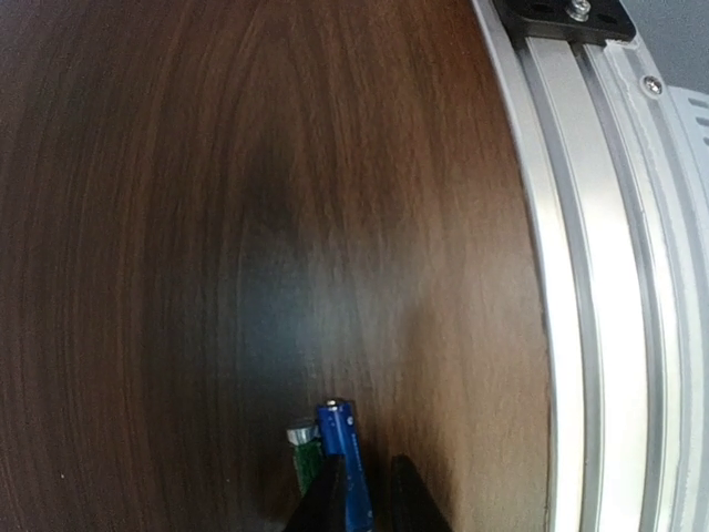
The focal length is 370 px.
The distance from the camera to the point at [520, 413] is 0.11 meters.
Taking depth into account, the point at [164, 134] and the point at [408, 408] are 0.14 meters apart.
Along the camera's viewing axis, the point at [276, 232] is 0.12 meters out.
